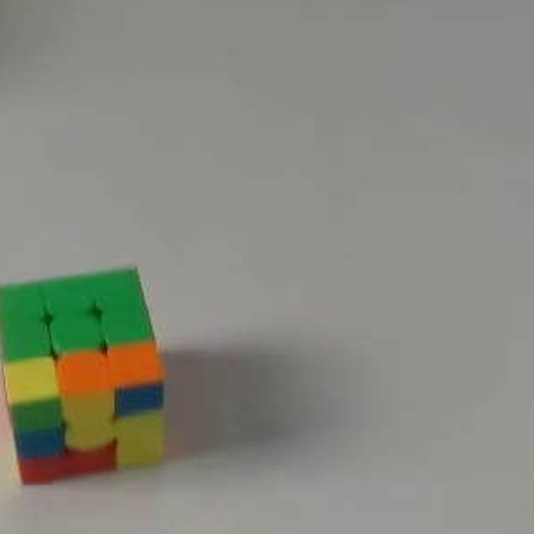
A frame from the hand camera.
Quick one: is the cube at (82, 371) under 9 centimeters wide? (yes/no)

Yes

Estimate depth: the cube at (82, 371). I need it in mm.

Roughly 383 millimeters.

